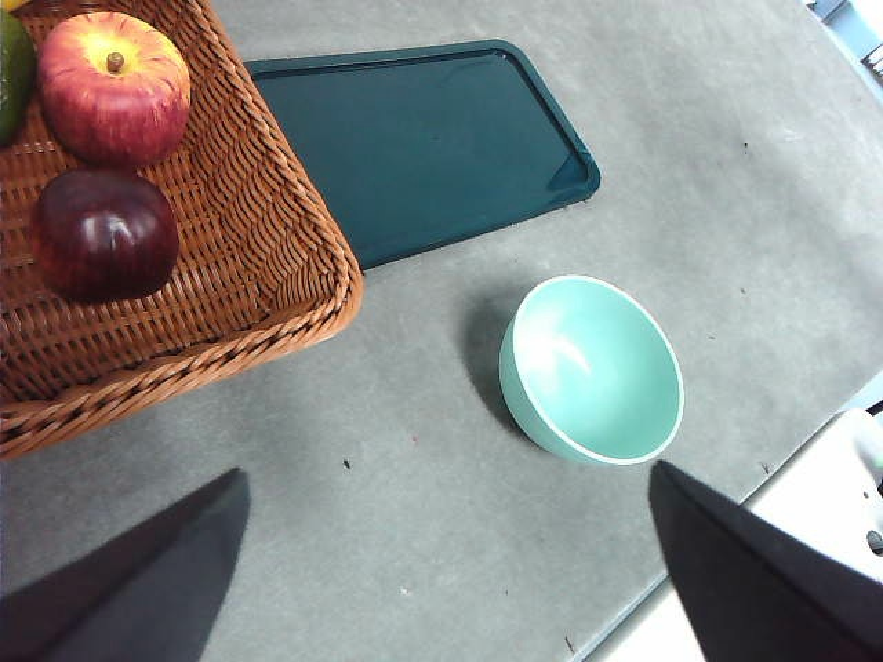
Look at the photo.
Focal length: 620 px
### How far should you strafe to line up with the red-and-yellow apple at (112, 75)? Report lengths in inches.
6 to the left

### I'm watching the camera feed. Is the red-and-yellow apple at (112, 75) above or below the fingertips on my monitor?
above

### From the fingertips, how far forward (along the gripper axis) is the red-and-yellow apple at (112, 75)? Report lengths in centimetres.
22

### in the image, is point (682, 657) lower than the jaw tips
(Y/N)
Y

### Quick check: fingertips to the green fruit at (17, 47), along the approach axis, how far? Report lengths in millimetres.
224

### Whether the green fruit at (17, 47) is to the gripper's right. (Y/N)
N

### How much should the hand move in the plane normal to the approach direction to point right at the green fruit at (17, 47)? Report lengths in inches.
8 to the left, then 4 up

